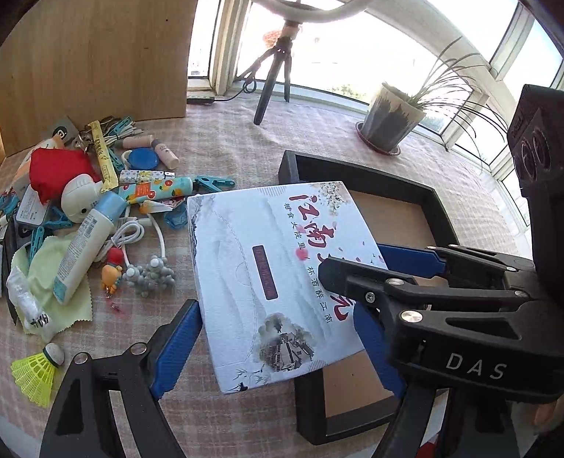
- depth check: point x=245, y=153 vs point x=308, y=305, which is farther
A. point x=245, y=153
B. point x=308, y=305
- A
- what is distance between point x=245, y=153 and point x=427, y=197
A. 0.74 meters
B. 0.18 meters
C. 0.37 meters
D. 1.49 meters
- C
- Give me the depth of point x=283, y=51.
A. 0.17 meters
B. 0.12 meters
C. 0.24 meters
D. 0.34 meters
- D
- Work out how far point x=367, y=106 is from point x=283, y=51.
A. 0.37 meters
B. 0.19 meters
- A
